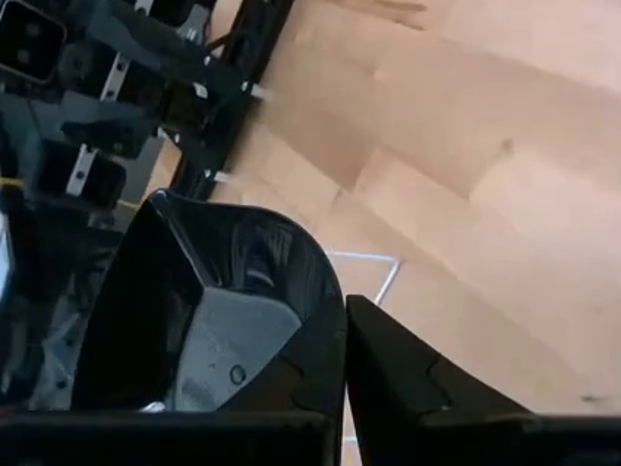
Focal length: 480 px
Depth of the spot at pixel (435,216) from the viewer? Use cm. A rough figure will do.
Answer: Estimated at 34 cm.
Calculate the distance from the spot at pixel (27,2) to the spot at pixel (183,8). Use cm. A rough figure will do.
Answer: The distance is about 10 cm.
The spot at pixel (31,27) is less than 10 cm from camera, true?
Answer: Nope
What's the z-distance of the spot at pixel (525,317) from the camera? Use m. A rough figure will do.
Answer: 0.29 m, roughly.
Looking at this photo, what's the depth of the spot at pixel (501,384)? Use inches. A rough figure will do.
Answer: Estimated at 12 in.
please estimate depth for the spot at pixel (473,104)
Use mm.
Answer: Roughly 336 mm from the viewpoint.
